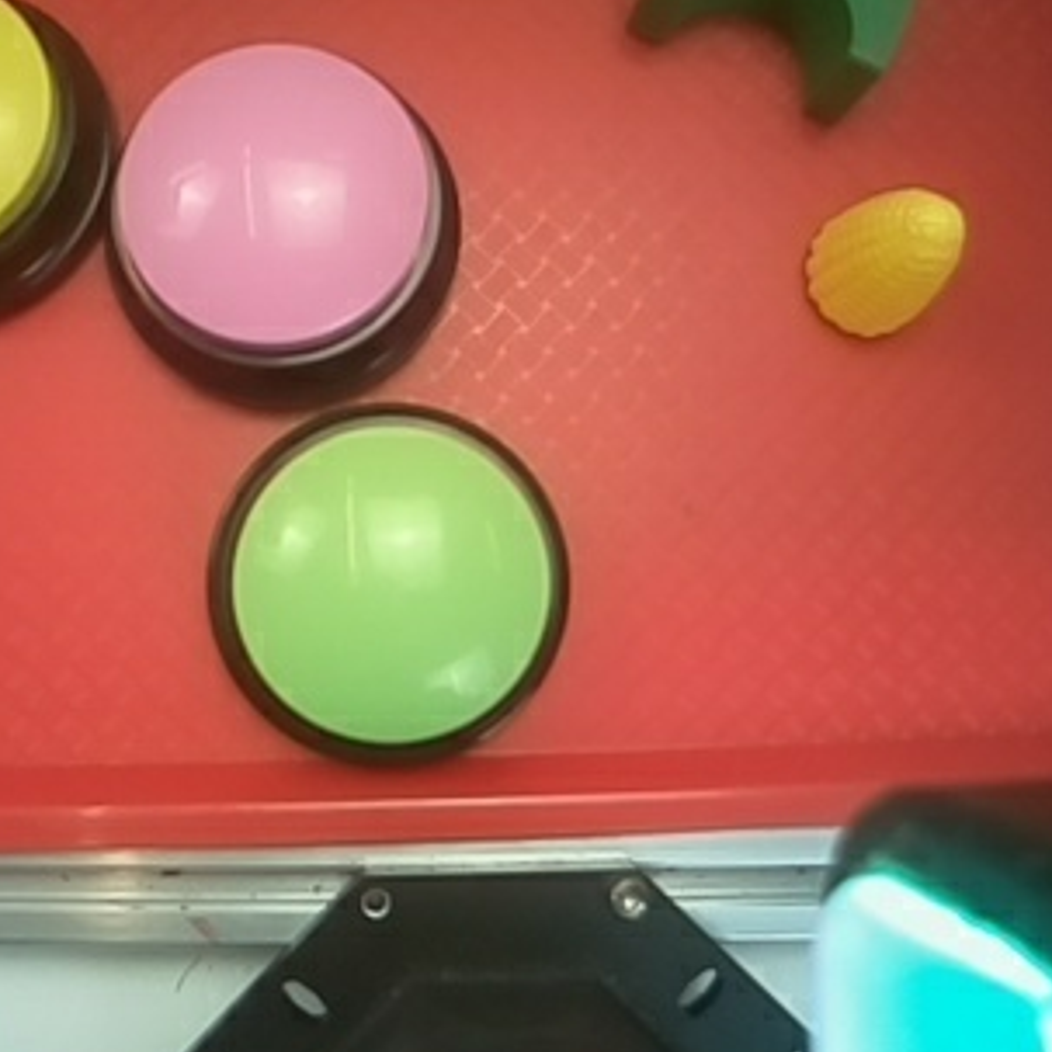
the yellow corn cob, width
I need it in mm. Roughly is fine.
41 mm
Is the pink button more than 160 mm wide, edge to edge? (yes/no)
no
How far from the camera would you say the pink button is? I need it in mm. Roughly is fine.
280 mm
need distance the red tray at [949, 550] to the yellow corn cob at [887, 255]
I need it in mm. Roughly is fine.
81 mm
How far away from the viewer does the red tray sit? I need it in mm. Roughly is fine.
307 mm
